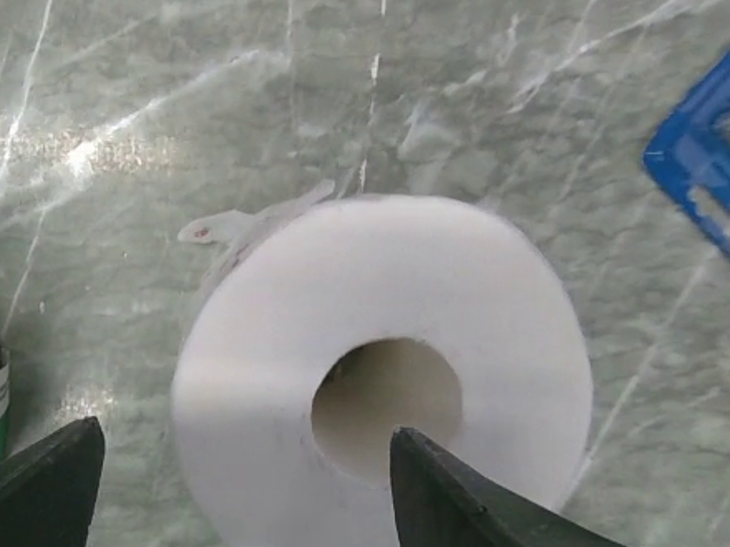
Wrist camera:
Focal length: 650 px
- What's the spacing between the jaw tips and the blue razor packet?
- ~25.1 cm
- Question for the scene: gripper goes 1 cm ahead in its facing direction — is the white roll at column 365, row 317 still beyond it?
- Yes
- Left or right of the claw is the white roll at column 365, row 317?
- Right
